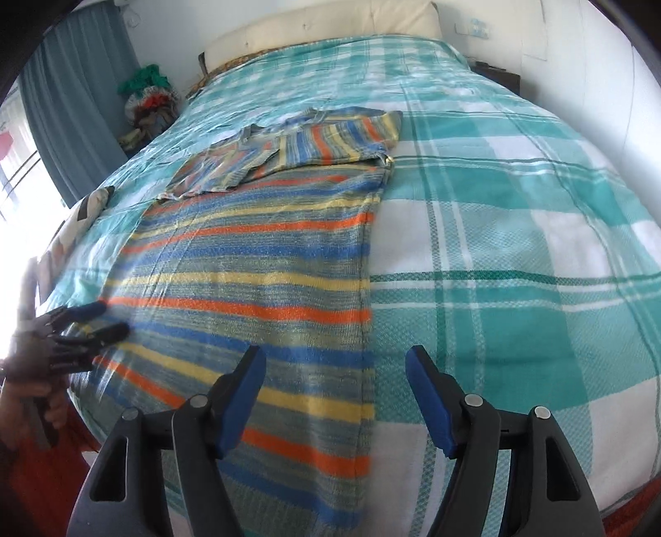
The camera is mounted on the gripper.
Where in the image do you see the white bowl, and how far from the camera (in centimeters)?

not visible

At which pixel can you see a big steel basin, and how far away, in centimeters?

can't see any big steel basin

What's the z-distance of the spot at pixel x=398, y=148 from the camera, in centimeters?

26.3

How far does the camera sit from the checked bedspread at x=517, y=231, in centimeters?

15.9

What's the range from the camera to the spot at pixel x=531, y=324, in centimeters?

11.7

